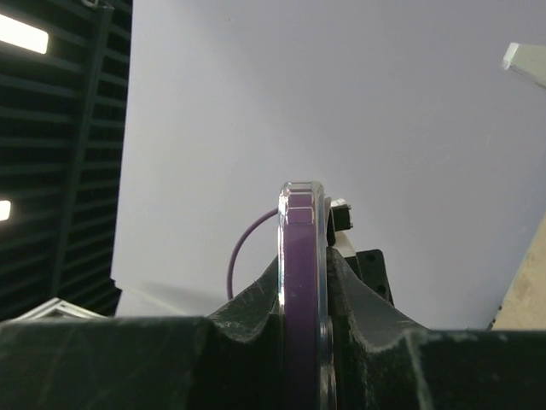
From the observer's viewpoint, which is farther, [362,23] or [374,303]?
[362,23]

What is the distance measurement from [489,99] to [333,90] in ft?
0.97

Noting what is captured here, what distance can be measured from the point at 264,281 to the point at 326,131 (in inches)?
26.96

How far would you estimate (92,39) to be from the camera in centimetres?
243.2

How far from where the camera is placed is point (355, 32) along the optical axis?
0.70 m

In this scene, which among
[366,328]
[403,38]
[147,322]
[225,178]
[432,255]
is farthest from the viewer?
[225,178]

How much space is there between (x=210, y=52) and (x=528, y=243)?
76.6cm

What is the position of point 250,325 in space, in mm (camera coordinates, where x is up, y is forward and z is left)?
(-27, 84, 5)

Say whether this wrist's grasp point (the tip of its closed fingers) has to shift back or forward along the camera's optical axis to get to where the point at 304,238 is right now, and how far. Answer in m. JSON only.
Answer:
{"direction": "back", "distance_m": 0.059}

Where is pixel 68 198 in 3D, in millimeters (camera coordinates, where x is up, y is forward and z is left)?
(41, 2618, 1355)

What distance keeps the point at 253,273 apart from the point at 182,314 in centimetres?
27.9

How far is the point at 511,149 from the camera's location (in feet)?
2.15

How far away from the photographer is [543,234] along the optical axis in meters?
0.59

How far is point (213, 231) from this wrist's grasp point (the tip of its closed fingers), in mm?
815

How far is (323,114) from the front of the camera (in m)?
0.76

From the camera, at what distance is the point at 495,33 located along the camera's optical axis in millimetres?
622

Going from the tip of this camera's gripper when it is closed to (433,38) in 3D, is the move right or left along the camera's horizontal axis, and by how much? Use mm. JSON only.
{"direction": "right", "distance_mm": 282}

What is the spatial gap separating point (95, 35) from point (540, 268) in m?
2.68

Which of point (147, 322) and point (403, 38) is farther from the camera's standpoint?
point (403, 38)

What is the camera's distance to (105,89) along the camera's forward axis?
2.66m

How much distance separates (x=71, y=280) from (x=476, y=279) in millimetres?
2997

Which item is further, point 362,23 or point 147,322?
point 362,23

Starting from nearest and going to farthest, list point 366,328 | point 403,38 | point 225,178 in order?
point 366,328 → point 403,38 → point 225,178

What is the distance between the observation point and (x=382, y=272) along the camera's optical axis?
29.2cm

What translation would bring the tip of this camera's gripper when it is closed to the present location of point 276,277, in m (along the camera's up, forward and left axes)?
(0.004, -0.023, 0.013)

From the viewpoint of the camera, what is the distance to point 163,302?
3.555ft

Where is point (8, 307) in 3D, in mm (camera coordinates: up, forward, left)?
(-646, 2499, 1663)
